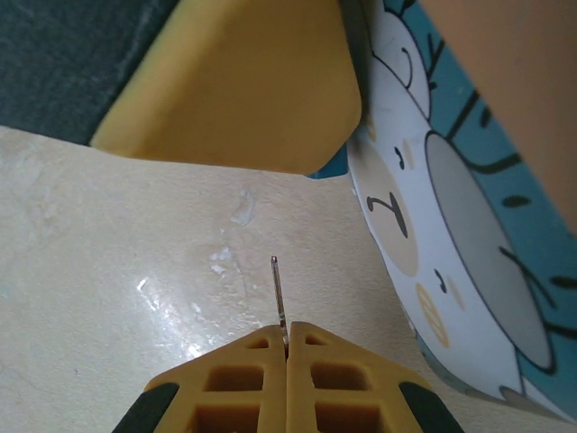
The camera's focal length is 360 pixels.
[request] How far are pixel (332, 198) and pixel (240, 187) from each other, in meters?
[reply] Approximately 0.039 meters.
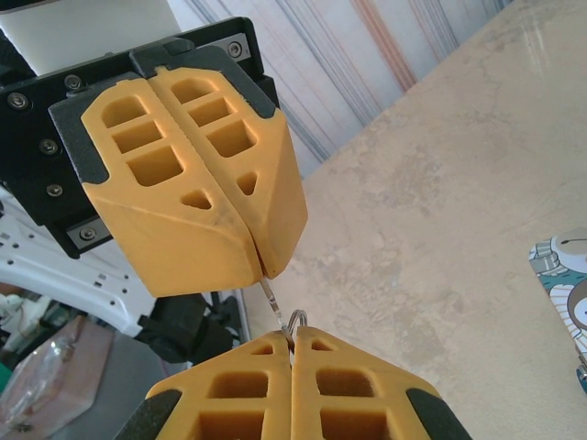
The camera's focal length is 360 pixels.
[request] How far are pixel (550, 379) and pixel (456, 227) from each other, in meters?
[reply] Approximately 0.180 meters.
